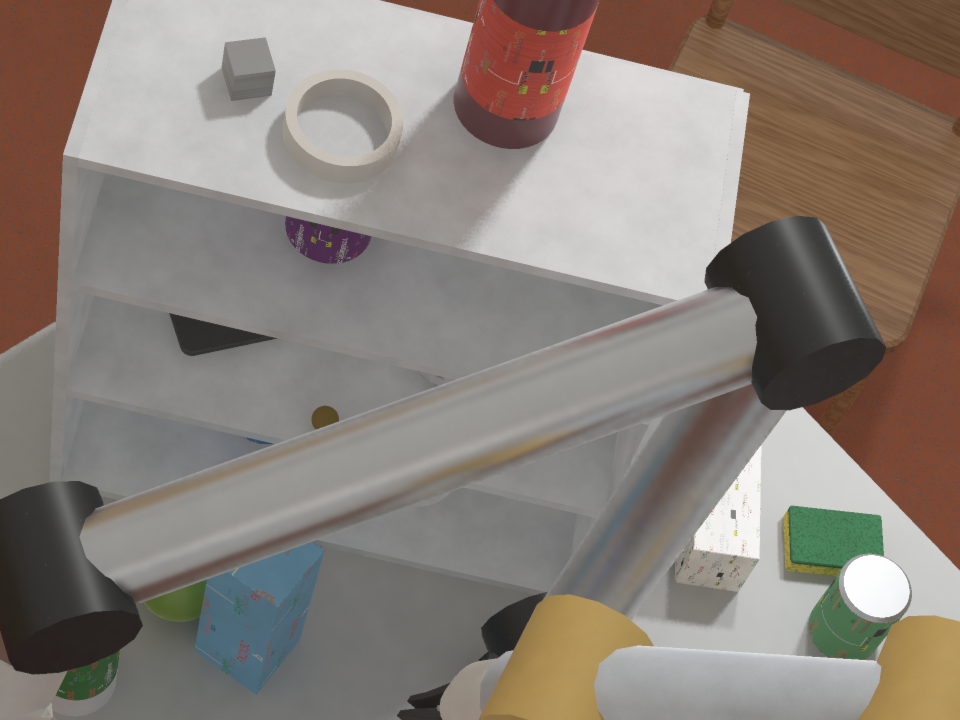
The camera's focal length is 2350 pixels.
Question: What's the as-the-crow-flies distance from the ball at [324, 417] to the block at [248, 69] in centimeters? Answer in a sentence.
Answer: The straight-line distance between the ball at [324, 417] and the block at [248, 69] is 41 centimetres.

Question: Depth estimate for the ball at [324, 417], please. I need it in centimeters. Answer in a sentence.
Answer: The ball at [324, 417] has a depth from the camera of 215 centimetres.

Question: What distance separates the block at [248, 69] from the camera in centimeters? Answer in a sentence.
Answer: The camera depth at the block at [248, 69] is 186 centimetres.

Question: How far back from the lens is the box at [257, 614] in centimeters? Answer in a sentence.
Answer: Relative to the camera, the box at [257, 614] sits at a depth of 210 centimetres.

